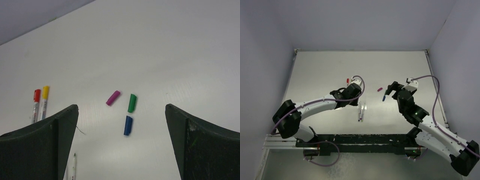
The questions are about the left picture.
### distance gripper fingertips→the green cap at (132,103)? Use a full sentence.
The green cap at (132,103) sits 180 mm from the gripper's fingertips.

### Is the magenta cap at (113,97) positioned to the left or right of the gripper in this frame? Use a full sentence.
In the photo, the magenta cap at (113,97) is found to the left of the gripper.

### The blue cap at (128,125) right of the gripper?
yes

### how far do the fingers have to go forward to get to the magenta cap at (113,97)
Use a full sentence.
Along the tool axis, the magenta cap at (113,97) sits beyond the tool tip by 127 mm.

### For this image, determine the depth of the blue cap at (128,125). Tell me briefly.
The depth of the blue cap at (128,125) is 314 mm.

